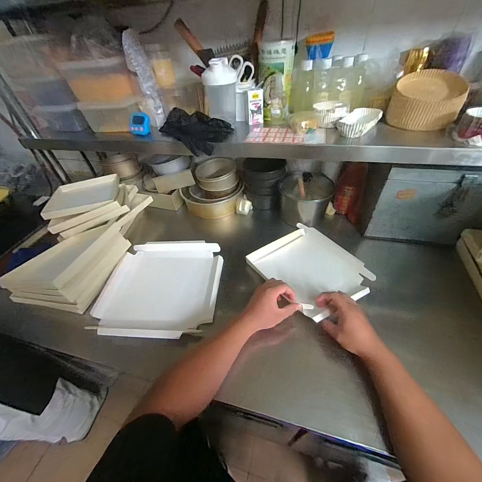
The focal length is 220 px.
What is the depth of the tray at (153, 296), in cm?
65.6
